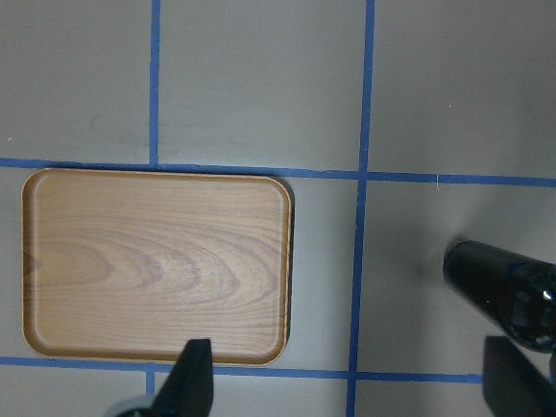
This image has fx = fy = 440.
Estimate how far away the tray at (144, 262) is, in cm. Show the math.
Real size ≈ 31.2 cm
Opposite edges: (23, 261), (289, 272)
Size in the image = √((289 − 23)² + (272 − 261)²) = 266 px
Depth = focal length × real size ÷ size in the image = 440 × 31.2 ÷ 266 = 51.6 cm
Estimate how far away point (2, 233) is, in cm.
52.0
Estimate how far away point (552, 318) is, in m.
0.335
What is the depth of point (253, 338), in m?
0.527
